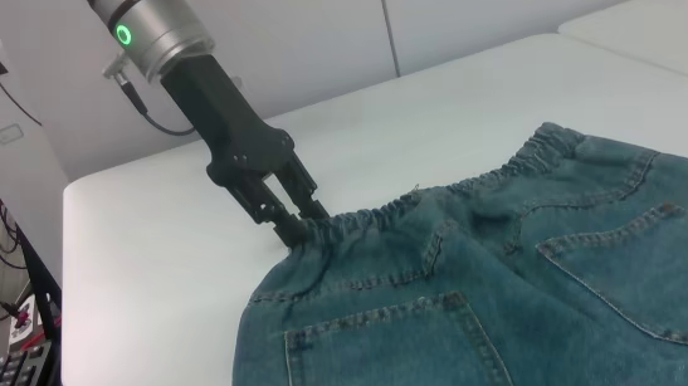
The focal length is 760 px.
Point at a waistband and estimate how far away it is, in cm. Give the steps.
Location: (555, 143)
Edges: (312, 243), (580, 134)
Size in the image = √((580 − 312)² + (243 − 134)²) = 289 px
Real size ≈ 22.9 cm
Depth = focal length × real size ÷ size in the image = 760 × 22.9 ÷ 289 = 60.2 cm
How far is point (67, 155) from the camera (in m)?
0.848
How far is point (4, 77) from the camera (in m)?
1.489
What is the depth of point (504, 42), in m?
0.950
